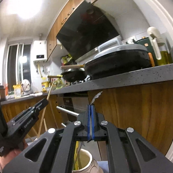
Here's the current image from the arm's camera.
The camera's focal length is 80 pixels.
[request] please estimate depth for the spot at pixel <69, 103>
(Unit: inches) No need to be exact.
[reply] 26 inches
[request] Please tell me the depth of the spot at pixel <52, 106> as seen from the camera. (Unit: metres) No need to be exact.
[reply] 1.27 metres
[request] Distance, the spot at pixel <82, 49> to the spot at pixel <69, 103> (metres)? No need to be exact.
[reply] 0.82 metres
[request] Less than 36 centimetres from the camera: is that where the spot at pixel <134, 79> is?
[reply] yes
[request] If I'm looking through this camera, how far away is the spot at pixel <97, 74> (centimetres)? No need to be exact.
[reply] 33 centimetres
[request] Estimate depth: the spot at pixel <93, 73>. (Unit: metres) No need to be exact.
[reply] 0.33 metres
